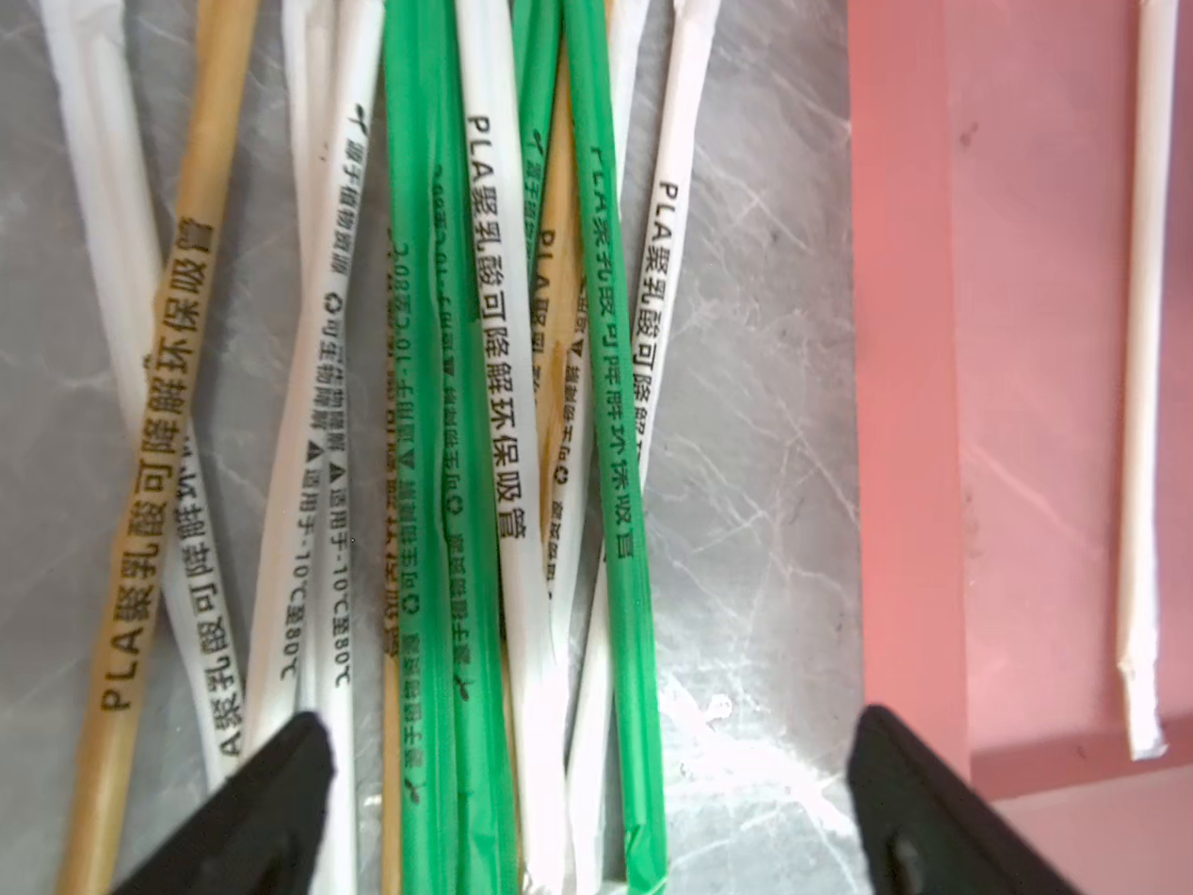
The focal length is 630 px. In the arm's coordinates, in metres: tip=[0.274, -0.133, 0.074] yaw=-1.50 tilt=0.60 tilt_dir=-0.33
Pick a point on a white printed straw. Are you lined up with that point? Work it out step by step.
White printed straw: at (78, 0)
Going straight down, the gripper lands at: (542, 642)
Offset right in the picture: about -0.100 m
Offset up in the picture: about 0.129 m
Picture right, in the arm's axes = (cos(yaw), sin(yaw)) = (cos(-1.50), sin(-1.50)) = (0.071, -0.997)
Picture up, in the arm's axes = (-sin(yaw), cos(yaw)) = (0.997, 0.071)
Move = offset right * picture right + offset up * picture up = -0.100 * (0.071, -0.997) + 0.129 * (0.997, 0.071) = (0.122, 0.109) m
Goal = tip + move = (0.274, -0.133) + (0.122, 0.109) = (0.396, -0.024) m
Distance to move = sqrt(0.122^2 + 0.109^2) = 0.164 m
Lined up (within 0.02 m)? 0.164 >= 0.02, so no
